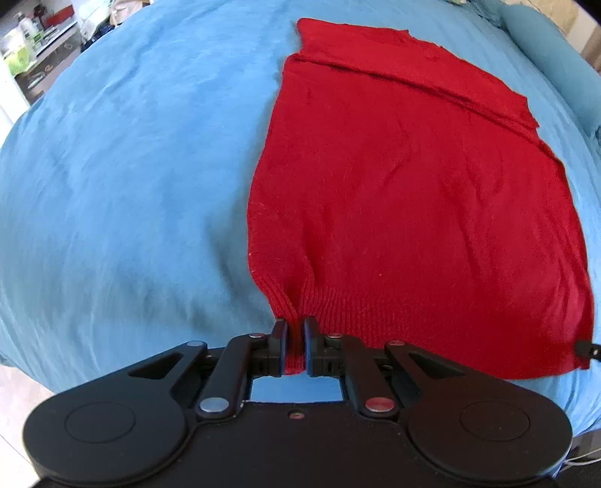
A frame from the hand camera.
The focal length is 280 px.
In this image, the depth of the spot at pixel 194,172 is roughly twenty centimetres.
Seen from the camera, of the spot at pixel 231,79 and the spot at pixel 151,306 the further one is the spot at pixel 231,79.
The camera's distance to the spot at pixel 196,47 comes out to twenty-nine centimetres.
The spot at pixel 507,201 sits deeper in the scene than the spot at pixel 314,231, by four centimetres.
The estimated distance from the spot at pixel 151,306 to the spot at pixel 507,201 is thirty-five centimetres.
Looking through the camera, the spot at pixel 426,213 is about twenty-two centimetres away.
